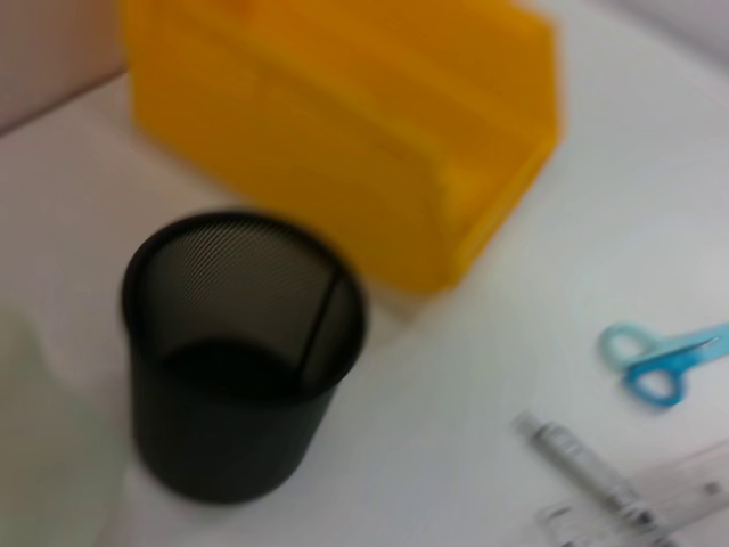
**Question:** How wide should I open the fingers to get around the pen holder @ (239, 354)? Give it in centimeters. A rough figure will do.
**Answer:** 8

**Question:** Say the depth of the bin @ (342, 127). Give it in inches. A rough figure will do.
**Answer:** 12

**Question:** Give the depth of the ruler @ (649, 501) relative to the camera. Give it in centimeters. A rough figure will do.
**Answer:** 35

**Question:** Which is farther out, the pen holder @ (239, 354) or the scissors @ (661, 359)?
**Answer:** scissors

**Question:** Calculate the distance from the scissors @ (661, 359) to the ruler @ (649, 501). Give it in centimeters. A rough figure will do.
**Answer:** 9

